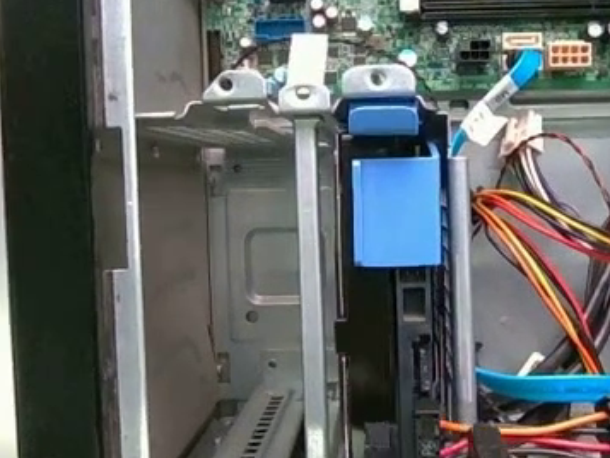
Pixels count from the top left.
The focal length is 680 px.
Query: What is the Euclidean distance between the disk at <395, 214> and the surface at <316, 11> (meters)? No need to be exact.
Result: 0.16 m
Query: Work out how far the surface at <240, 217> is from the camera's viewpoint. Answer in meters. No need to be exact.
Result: 0.33 m
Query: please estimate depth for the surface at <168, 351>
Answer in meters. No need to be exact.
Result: 0.25 m
